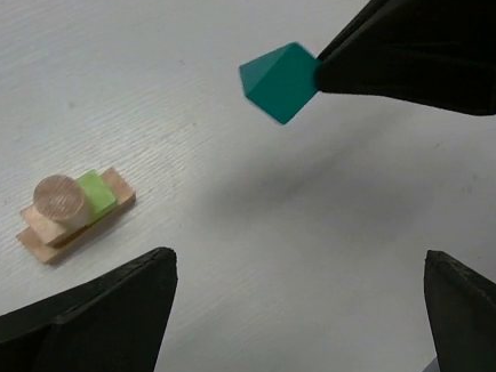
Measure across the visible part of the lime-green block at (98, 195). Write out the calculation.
Physical span ≈ 2.9 cm
Endpoints: (89, 171), (106, 213)
Apparent span = √((106 - 89)² + (213 - 171)²) = 45 px
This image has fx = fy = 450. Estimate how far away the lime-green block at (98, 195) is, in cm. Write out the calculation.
Distance from the camera = focal length · physical span / apparent span = 450 · 2.9 / 45 = 29.0 cm
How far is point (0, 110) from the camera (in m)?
0.314
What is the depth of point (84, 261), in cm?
32.0
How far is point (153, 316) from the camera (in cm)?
13.1
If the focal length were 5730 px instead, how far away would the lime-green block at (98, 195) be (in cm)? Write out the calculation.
Distance from the camera = focal length · physical span / apparent span = 5730 · 2.9 / 45 = 369.3 cm
